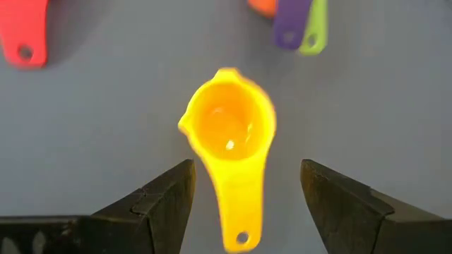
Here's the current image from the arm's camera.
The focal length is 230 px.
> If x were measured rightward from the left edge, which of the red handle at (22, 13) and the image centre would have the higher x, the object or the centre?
the centre
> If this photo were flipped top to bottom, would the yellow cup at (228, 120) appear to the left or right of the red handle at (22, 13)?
right
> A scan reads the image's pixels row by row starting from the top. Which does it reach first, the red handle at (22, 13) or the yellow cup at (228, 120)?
the red handle
